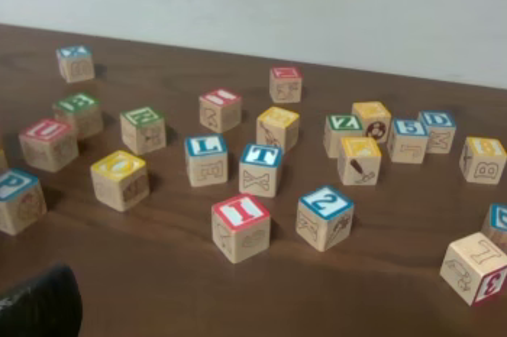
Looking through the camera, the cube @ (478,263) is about 29.7 cm away.
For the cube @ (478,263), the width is 4.5 cm.
